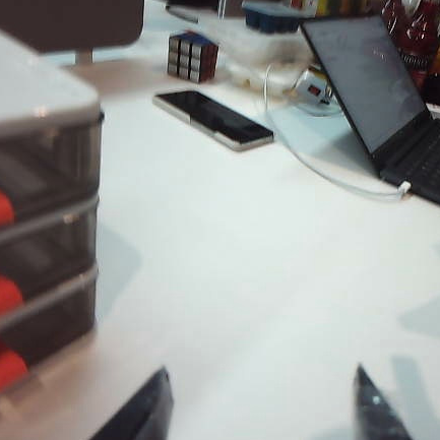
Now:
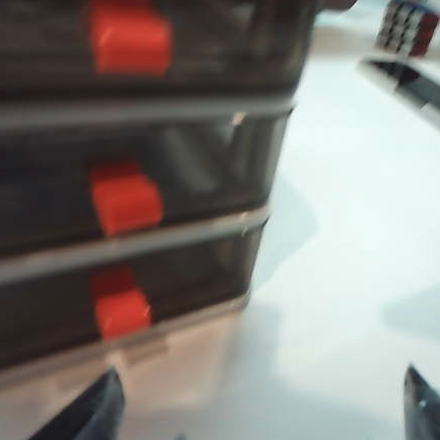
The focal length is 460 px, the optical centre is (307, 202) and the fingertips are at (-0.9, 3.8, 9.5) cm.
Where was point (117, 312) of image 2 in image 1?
[0, 369]
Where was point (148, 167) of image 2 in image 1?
[3, 266]
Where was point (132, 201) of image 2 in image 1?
[0, 296]
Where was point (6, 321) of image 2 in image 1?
out of view
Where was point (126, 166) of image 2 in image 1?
out of view
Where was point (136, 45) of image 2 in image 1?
out of view
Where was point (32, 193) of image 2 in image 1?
out of view
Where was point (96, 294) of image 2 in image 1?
out of view
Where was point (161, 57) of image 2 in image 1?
[8, 214]
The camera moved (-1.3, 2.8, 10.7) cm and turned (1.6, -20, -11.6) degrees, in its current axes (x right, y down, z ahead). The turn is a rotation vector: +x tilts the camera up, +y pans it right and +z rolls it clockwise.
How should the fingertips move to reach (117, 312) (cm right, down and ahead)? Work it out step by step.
In image 1: (0, 369)
Lens distortion: small
Without the rotation = (0, 369) rotated by (-1.6, 20, 11.6) degrees = (169, 316)
Parallax in x = 169 - 117 = 52 px
Pixels from centre = 169 - 307 = -138 px
Depth = (focal length · move right - pixels from centre · move ahead) / parallax = (460 · (-1.3) - (-138) · 10.7) / 52 = (-598 - (-1476.6)) / 52 = 878.6 / 52 = 16.9 cm
Right of the camera = (x - centre x) · depth / focal length = (117 - 307) · 16.9 / 460 = -7.0 cm
Down from the camera = (y - centre y) · depth / focal length = (312 - 202) · 16.9 / 460 = 4.0 cm
Offset = (right, down, depth) - fingertips = (-7.0, 4.0, 16.9) - (-0.9, 3.8, 9.5) = (-6.1, 0.2, 7.4) cm
Between the fingers? no
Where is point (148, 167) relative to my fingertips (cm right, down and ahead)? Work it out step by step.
In image 1: (3, 266)
Lens distortion: small
Without the rotation = (3, 266) rotated by (-1.6, 20, 11.6) degrees = (189, 230)
Parallax in y = 230 - 167 = 63 px
Pixels from centre = 230 - 202 = 28 px
Depth = (focal length · move down - pixels from centre · move ahead) / parallax = (460 · 2.8 - 28 · 10.7) / 63 = (1288 - 299.6) / 63 = 988.4 / 63 = 15.7 cm
Right of the camera = (x - centre x) · depth / focal length = (148 - 307) · 15.7 / 460 = -5.4 cm
Down from the camera = (y - centre y) · depth / focal length = (167 - 202) · 15.7 / 460 = -1.2 cm
Offset = (right, down, depth) - fingertips = (-5.4, -1.2, 15.7) - (-0.9, 3.8, 9.5) = (-4.5, -5.0, 6.2) cm
Between the fingers? no
